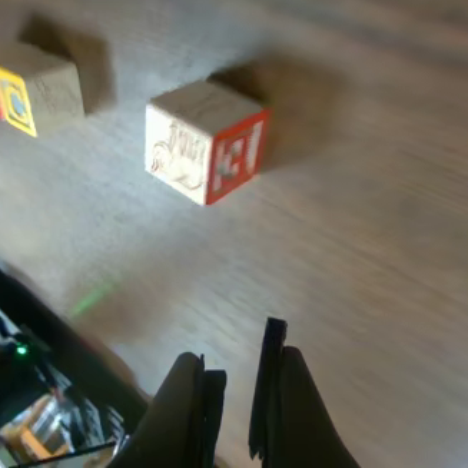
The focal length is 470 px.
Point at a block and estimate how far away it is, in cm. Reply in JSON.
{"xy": [206, 123], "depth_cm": 14.9}
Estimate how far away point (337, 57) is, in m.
0.137
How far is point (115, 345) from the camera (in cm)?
36.8
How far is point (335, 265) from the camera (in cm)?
17.4
